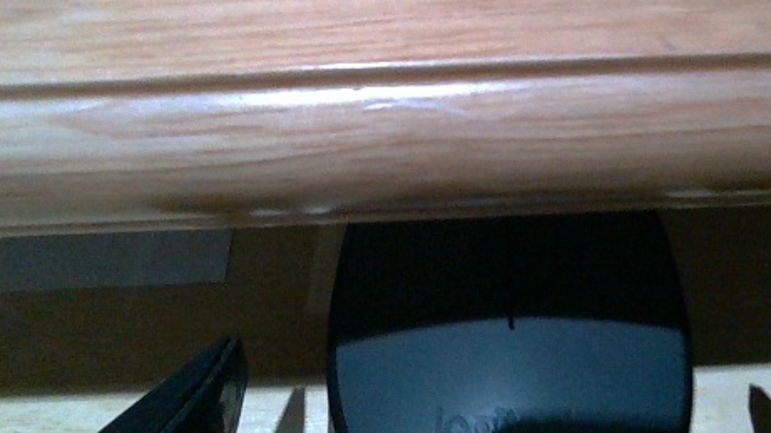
Prompt: Horizontal and vertical move so the jaws point at the mouse at (512,351)? I need it in m.
Response: right: 0.002 m, up: 0.002 m

Prompt: How far back from the lens is the mouse at (512,351)? I need it in m.
Response: approx. 0.099 m

